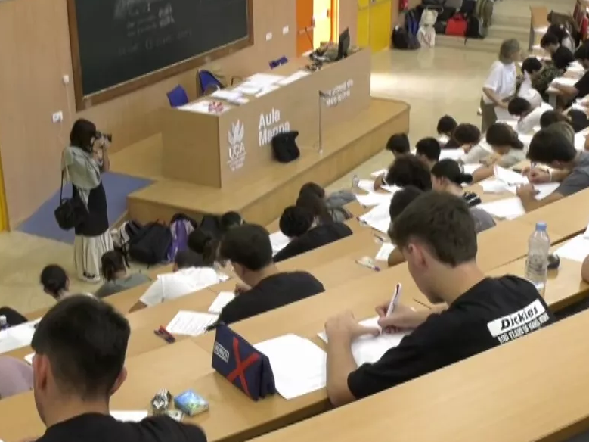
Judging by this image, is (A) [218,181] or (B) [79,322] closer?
(B) [79,322]

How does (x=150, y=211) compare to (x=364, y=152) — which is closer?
(x=150, y=211)

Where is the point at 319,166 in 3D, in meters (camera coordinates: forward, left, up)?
(10.75, -0.26, 0.58)

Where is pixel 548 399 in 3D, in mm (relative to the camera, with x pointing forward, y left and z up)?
(2304, -587, -413)

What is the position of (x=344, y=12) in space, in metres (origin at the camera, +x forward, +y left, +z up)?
(14.81, -0.72, 3.02)

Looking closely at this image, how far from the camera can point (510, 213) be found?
19.7 feet

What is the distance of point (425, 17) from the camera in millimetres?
15906

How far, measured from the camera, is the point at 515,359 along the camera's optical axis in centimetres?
251

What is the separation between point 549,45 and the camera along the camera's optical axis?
37.3ft

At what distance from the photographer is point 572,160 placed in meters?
6.18

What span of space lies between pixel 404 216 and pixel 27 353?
105 inches

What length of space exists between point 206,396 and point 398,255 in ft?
6.56

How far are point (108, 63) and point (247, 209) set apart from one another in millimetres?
2364

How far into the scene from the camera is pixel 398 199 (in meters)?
5.26

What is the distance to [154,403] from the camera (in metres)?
2.94

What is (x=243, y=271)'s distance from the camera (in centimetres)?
440

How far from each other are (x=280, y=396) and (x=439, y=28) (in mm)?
14099

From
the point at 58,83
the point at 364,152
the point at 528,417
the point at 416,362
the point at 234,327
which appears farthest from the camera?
the point at 364,152

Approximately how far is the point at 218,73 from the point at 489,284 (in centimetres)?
953

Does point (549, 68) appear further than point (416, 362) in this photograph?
Yes

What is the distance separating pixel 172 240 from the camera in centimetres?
905

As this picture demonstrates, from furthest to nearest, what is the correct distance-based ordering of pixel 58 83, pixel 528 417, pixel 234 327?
pixel 58 83, pixel 234 327, pixel 528 417

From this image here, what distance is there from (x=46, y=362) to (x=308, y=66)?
9482 mm
